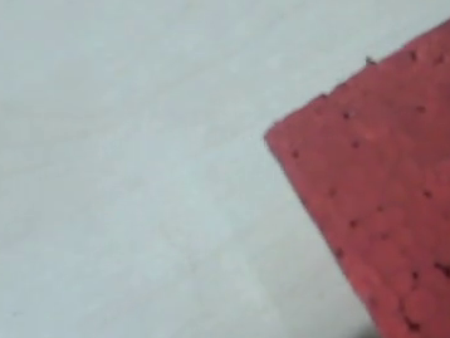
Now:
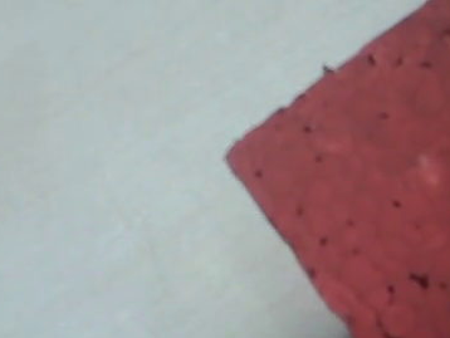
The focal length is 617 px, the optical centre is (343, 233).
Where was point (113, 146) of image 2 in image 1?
[207, 182]
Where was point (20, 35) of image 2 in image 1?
[125, 72]
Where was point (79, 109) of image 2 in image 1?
[177, 146]
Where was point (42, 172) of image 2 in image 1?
[136, 203]
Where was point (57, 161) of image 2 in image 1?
[151, 193]
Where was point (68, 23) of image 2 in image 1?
[172, 64]
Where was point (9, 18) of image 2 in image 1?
[115, 55]
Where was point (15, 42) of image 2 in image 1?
[120, 78]
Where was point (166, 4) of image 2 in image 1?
[267, 53]
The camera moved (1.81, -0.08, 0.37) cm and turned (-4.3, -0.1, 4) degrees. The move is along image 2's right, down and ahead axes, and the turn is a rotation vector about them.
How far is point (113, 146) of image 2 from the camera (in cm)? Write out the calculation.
In image 1: (207, 182)
Lens distortion: small
Without the rotation = (207, 182) rotated by (4.3, 0.1, -4) degrees = (202, 145)
Disparity in x = 202 − 113 = 89 px
Pixels from centre = 202 − 343 = -141 px
Depth = (focal length × move right − pixels from centre × move ahead) / disparity = (617 × 1.81 − (-141) × 0.37) / 89 = (1116.77 − (-52.17)) / 89 = 1168.94 / 89 = 13.1 cm
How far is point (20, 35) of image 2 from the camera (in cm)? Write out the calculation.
In image 1: (125, 72)
Lens distortion: small
Without the rotation = (125, 72) rotated by (4.3, 0.1, -4) degrees = (109, 38)
Disparity in x = 109 − 20 = 89 px
Pixels from centre = 109 − 343 = -234 px
Depth = (focal length × move right − pixels from centre × move ahead) / disparity = (617 × 1.81 − (-234) × 0.37) / 89 = (1116.77 − (-86.58)) / 89 = 1203.35 / 89 = 13.5 cm
